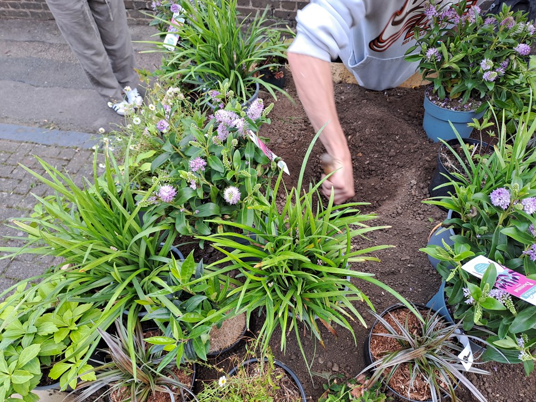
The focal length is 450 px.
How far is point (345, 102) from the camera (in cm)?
154.5
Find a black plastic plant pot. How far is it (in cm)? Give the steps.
Pixel: (444, 170)
Endpoints: (431, 196), (464, 138)
Size in the image = sqrt((464 - 431)^2 + (196 - 138)^2) = 67 px
Actual size: about 17.8 cm
Distance = focal length * actual size / size in the image = 450 * 17.8 / 67 = 119.6 cm
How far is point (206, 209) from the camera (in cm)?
95.9
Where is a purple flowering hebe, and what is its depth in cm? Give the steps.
Pixel: (216, 168)
Endpoints: (183, 233), (255, 99)
Size in the image = sqrt((255 - 183)^2 + (233 - 99)^2) = 152 px
Actual size: about 32.9 cm
Distance = focal length * actual size / size in the image = 450 * 32.9 / 152 = 97.4 cm
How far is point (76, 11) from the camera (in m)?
1.611
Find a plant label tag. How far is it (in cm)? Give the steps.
Pixel: (268, 151)
Endpoints: (248, 133), (289, 173)
Size in the image = sqrt((289 - 248)^2 + (173 - 133)^2) = 57 px
Actual size: about 12.4 cm
Distance = focal length * actual size / size in the image = 450 * 12.4 / 57 = 97.9 cm
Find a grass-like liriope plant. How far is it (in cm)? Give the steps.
Pixel: (298, 263)
Endpoints: (223, 309), (373, 215)
Size in the image = sqrt((373 - 223)^2 + (309 - 215)^2) = 177 px
Actual size: about 35.1 cm
Distance = focal length * actual size / size in the image = 450 * 35.1 / 177 = 89.2 cm
